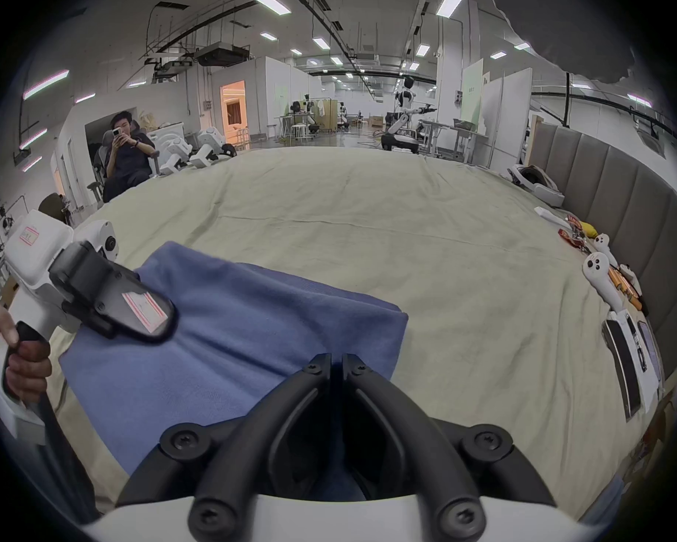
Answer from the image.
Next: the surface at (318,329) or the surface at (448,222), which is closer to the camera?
the surface at (318,329)
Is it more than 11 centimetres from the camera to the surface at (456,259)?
yep
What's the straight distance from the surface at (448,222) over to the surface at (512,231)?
approx. 14.5 centimetres
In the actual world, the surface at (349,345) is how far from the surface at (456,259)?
approx. 17.2 centimetres
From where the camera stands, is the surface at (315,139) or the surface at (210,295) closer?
the surface at (210,295)
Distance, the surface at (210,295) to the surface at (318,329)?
approx. 9.6 centimetres
